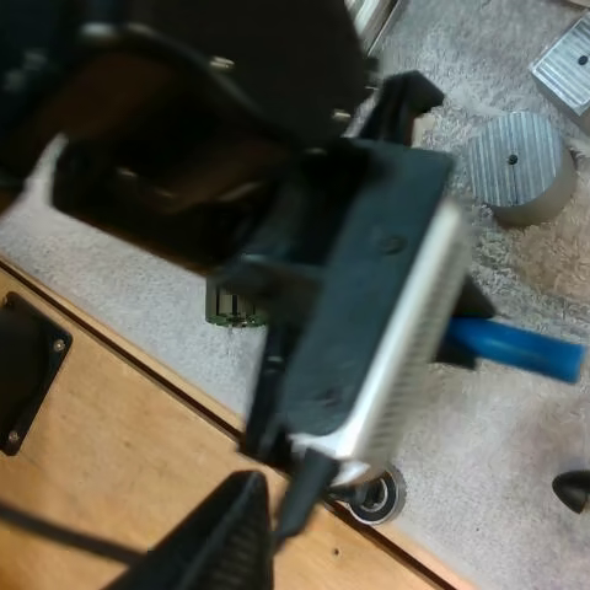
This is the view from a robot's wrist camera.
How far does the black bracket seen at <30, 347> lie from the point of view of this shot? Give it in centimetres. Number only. 50.6
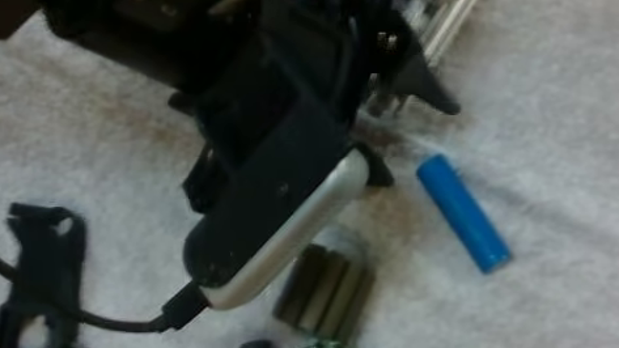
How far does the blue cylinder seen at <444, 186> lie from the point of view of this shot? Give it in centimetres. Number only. 40.5
